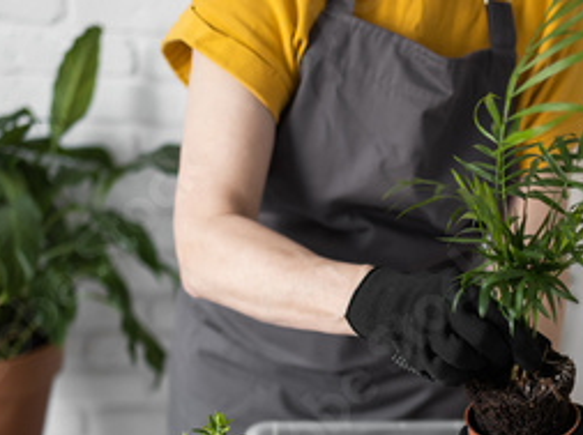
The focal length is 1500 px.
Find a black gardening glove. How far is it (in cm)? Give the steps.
Pixel: (438, 327)
Edge pixels: (353, 295), (540, 364)
Size in the image = sqrt((540 - 353)^2 + (364 - 295)^2) = 199 px
Actual size: about 18.7 cm
Distance = focal length * actual size / size in the image = 1500 * 18.7 / 199 = 141.0 cm
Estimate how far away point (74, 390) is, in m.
2.62
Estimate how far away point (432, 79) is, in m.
1.75
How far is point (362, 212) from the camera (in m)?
1.83
